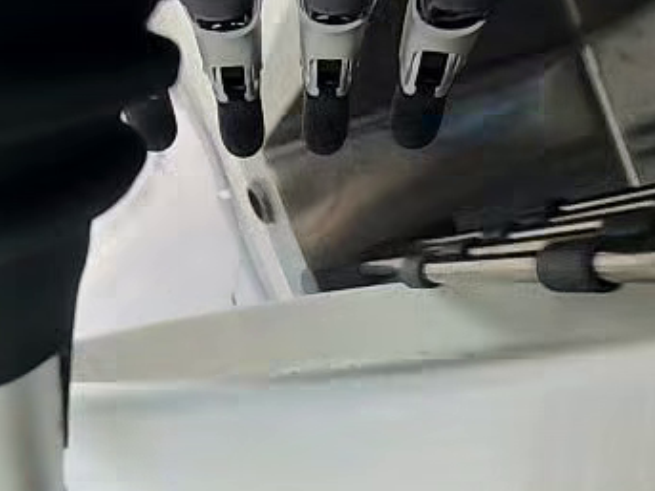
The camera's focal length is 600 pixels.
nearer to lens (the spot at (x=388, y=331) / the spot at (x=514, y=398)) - the spot at (x=514, y=398)
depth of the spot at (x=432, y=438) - 10 cm
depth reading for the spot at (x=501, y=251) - 16 cm
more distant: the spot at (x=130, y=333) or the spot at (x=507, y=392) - the spot at (x=130, y=333)
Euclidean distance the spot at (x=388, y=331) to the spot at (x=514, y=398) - 6 cm
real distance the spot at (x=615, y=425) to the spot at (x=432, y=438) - 3 cm
